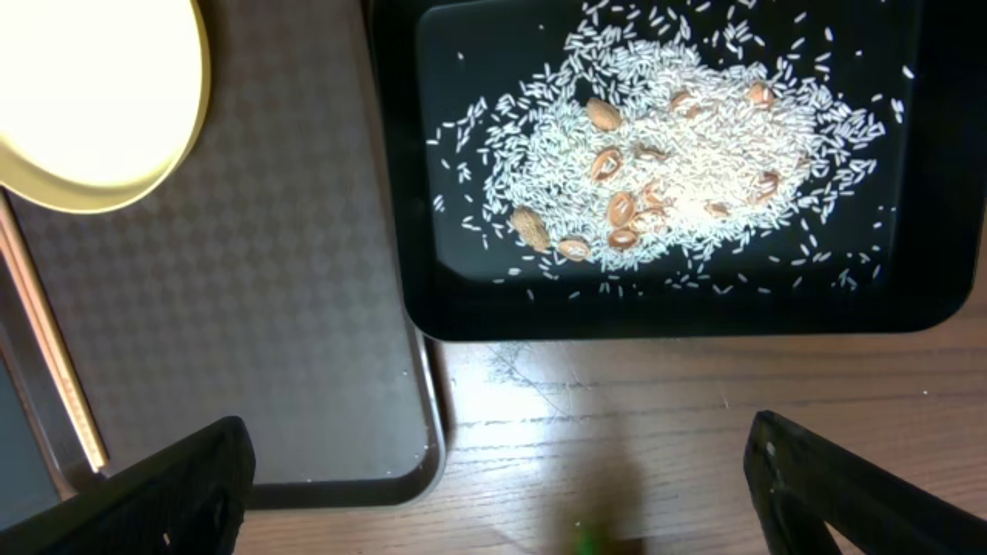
Operator: Is it an upward or downward move in the gripper's image to point at the black tray @ x=927, y=182?
Robot: Up.
Operator: How much left-right adjustment before the fingers are lined up with the black tray @ x=927, y=182 in millimetres?
Robot: Right by 216 mm.
Operator: What's the depth of the black tray @ x=927, y=182 in this frame in millimetres?
Robot: 245 mm.
